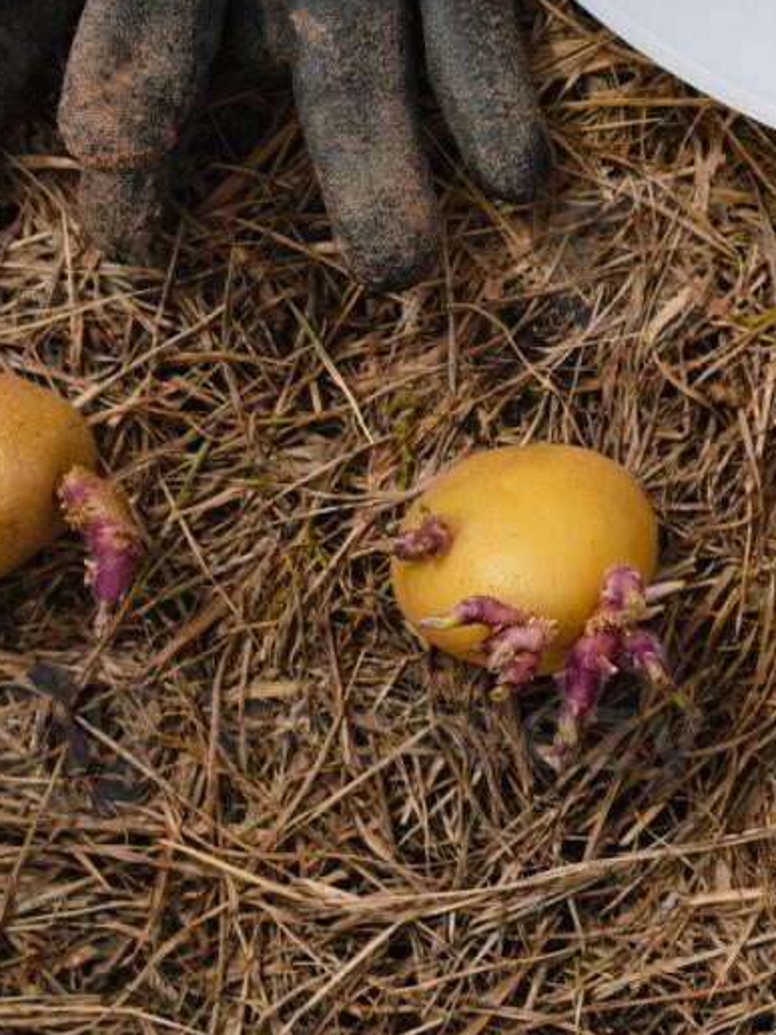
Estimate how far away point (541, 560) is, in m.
0.706
